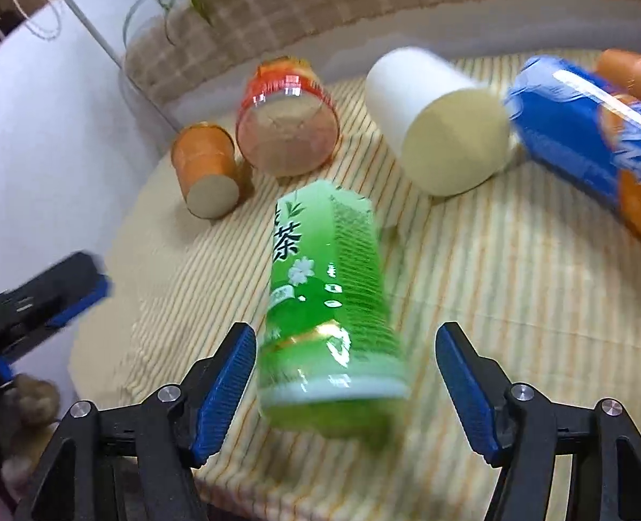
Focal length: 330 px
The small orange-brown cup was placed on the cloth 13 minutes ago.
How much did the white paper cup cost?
I can't tell what the cup cost from the photo.
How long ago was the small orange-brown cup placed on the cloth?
It was placed there 13 minutes ago.
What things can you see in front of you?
I see a green bottle, a white cup, a small orange-brown cup, a clear container with a red band, a blue and orange package and a striped cloth, with my gripper's jaws at the edge.
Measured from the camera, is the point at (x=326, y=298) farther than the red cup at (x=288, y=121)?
no
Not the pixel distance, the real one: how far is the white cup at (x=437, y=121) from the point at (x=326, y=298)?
approximately 10.8 cm
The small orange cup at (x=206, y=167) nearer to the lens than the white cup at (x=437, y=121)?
no
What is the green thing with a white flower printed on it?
It looks like a tea bottle with a green label.
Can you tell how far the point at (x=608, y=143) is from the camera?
approximately 10.7 cm
